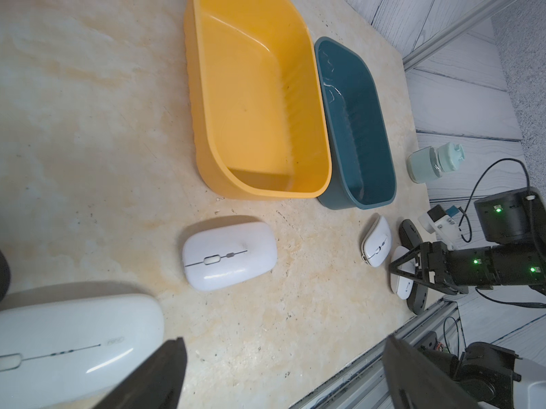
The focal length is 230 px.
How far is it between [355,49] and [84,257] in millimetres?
634

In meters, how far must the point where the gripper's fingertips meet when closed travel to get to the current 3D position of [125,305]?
0.151

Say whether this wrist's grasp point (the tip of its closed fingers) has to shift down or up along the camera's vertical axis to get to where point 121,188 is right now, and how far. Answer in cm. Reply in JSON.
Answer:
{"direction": "up", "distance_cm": 6.7}

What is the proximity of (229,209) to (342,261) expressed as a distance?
213 mm

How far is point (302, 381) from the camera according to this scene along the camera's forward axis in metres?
0.280

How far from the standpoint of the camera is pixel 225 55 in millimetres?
297

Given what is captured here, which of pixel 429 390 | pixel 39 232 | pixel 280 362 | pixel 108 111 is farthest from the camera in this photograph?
pixel 280 362

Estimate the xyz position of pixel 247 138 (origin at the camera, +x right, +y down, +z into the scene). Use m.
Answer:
(-0.031, -0.077, 0.294)

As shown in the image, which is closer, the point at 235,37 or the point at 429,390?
the point at 429,390

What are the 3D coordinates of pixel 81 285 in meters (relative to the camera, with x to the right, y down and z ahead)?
(-0.145, 0.058, 0.173)

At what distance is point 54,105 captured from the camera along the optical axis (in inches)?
7.35

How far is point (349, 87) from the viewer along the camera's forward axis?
42.5cm

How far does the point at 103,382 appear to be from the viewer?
16.9 centimetres

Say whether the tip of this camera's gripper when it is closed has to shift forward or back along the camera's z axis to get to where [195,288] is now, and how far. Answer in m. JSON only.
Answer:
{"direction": "forward", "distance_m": 0.130}

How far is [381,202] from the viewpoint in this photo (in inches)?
14.12

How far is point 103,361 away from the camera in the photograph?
0.560 feet

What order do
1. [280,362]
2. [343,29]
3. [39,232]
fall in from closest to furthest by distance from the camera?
[39,232]
[280,362]
[343,29]

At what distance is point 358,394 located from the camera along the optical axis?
334mm

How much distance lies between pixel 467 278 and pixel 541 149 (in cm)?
46.9

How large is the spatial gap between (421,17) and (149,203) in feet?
2.738

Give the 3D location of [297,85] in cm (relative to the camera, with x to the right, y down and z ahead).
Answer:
(3.4, -15.3, 32.2)

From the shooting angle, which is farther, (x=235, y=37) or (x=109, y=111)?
(x=235, y=37)

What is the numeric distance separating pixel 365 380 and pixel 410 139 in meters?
0.595

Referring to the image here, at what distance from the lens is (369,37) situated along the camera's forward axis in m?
0.617

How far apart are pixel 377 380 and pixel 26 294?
45.8 centimetres

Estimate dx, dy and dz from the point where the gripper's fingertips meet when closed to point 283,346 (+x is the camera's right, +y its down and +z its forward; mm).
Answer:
(11, 108, 180)

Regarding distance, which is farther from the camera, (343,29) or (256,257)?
(343,29)
